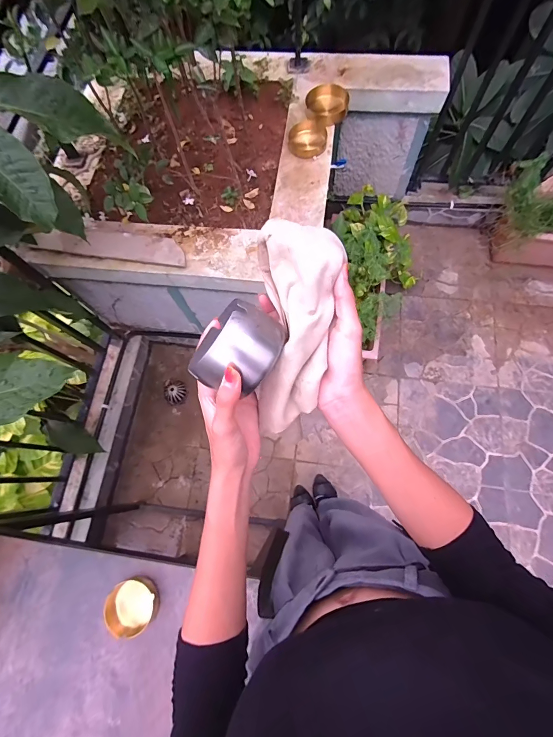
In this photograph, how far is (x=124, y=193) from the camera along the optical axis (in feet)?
2.729

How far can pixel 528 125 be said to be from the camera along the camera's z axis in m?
1.252

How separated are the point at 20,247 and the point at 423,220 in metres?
1.590

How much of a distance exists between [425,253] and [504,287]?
1.237 ft

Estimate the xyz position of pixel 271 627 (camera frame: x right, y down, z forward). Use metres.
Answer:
(-0.006, 0.304, 0.393)

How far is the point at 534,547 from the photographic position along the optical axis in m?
1.206

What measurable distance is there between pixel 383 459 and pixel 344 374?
0.090 metres

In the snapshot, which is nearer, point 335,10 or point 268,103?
point 268,103

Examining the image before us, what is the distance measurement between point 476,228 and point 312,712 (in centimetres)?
190.5

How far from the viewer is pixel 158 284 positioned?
1029 mm

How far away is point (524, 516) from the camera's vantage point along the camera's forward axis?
123.9cm

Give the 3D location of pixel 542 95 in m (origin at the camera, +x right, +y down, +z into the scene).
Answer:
(0.910, -0.936, 1.147)

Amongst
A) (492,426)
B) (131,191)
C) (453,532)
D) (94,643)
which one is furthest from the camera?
(492,426)

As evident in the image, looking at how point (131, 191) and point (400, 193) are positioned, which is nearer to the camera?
point (131, 191)

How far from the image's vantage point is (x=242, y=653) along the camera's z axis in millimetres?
317

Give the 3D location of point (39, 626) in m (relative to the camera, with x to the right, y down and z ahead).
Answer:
(-0.406, 0.443, 0.574)

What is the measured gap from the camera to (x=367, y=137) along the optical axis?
128.3 cm

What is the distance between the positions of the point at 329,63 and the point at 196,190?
661mm

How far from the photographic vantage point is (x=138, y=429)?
1442 millimetres

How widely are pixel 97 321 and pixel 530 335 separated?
1.800m

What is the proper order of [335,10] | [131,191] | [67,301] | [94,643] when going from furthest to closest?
[335,10] > [67,301] > [131,191] > [94,643]

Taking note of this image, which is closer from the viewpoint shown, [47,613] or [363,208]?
[47,613]

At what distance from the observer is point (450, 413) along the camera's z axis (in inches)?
53.80
